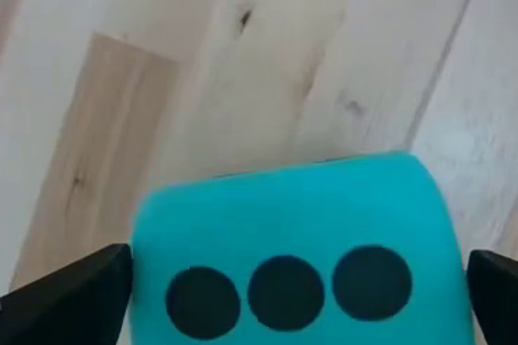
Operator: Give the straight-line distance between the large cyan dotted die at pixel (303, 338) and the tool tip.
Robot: 0.7 inches
